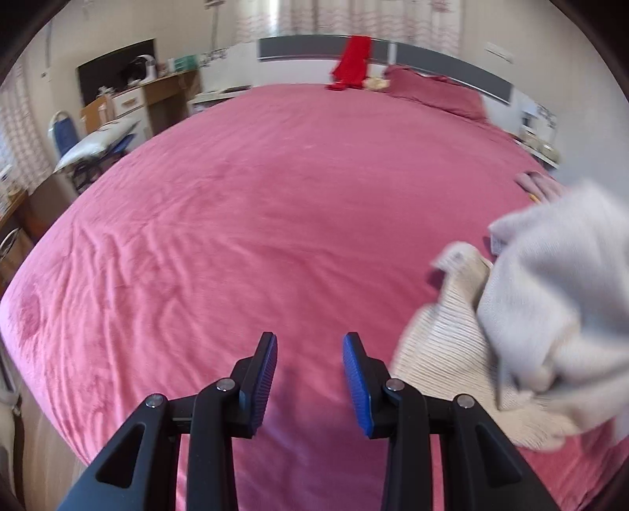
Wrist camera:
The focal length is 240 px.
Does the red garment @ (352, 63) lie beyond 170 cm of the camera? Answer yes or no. No
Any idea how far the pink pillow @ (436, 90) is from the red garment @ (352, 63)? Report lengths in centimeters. 54 cm
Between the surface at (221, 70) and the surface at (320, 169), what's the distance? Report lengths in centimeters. 177 cm
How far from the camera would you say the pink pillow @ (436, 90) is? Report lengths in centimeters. 100 cm
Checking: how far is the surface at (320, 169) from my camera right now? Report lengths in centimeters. 33 cm
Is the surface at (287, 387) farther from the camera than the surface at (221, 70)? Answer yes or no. No
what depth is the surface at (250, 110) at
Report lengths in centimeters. 62 cm
